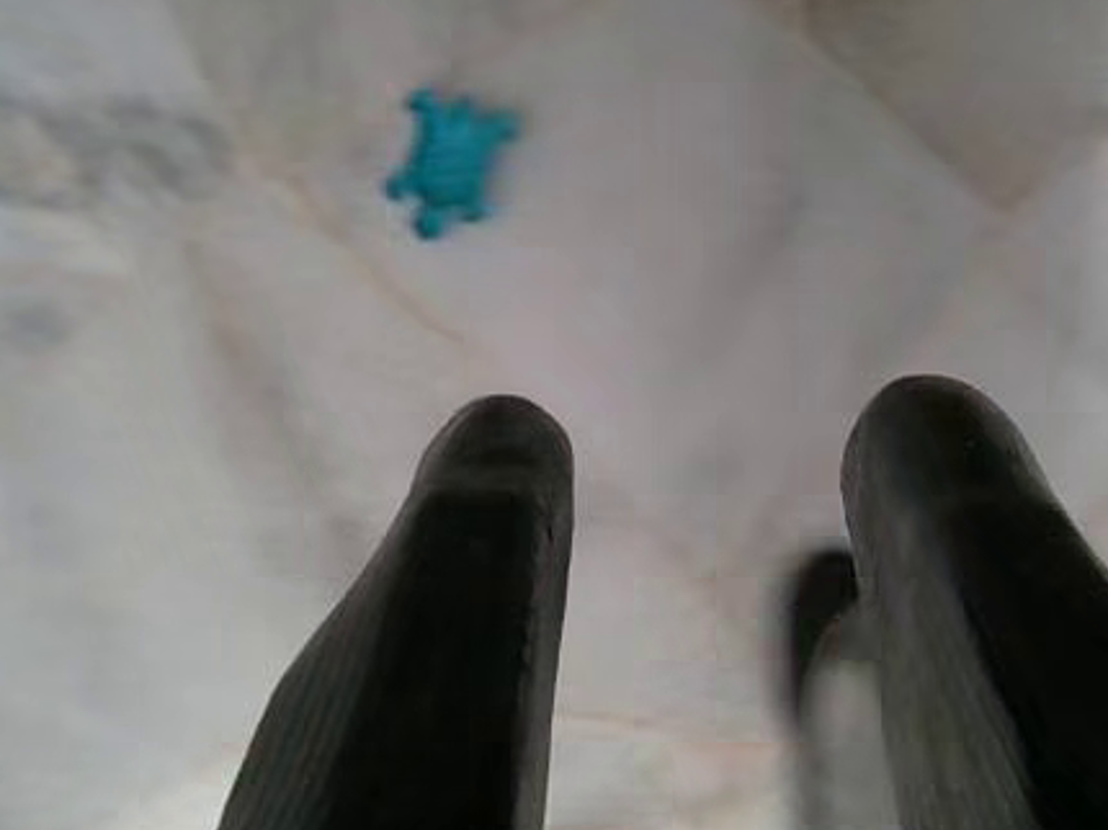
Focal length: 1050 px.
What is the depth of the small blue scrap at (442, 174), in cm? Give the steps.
Physical span ≈ 8.8 cm
Edge pixels: (422, 235), (468, 98)
Span in pixels = √((468 - 422)² + (235 - 98)²) = 145 px
Depth = focal length · physical span / span in pixels = 1050 · 8.8 / 145 = 63.7 cm
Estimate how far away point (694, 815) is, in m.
0.608
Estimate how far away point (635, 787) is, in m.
0.613
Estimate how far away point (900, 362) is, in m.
0.620
